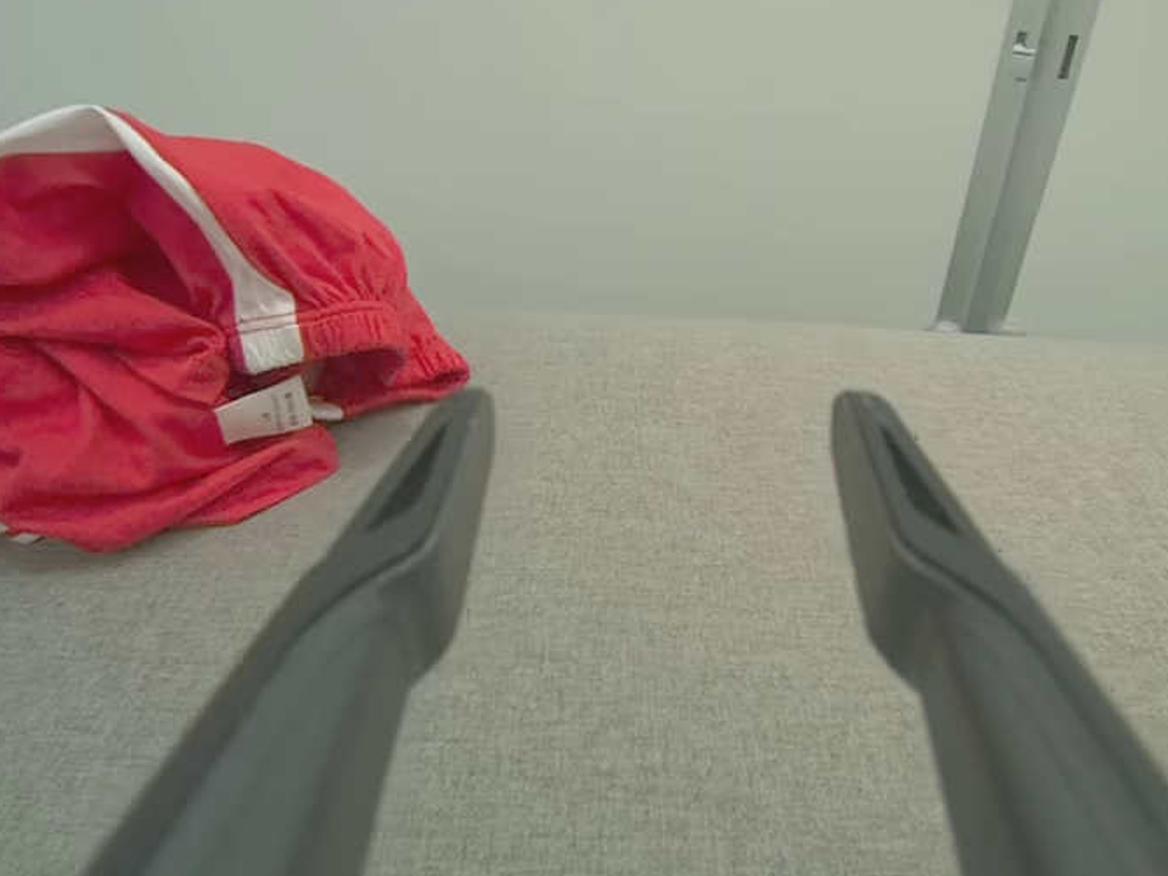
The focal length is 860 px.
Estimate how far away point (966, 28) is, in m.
0.674
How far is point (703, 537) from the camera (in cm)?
30.1
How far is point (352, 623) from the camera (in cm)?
7.2
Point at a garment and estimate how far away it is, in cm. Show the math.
Pixel: (133, 273)
Opposite edges: (3, 133), (97, 549)
Size in pixels = sqrt((97 - 3)^2 + (549 - 133)^2) = 426 px
Physical size ≈ 12.9 cm
Distance from the camera = focal length * physical size / size in pixels = 860 * 12.9 / 426 = 26.0 cm
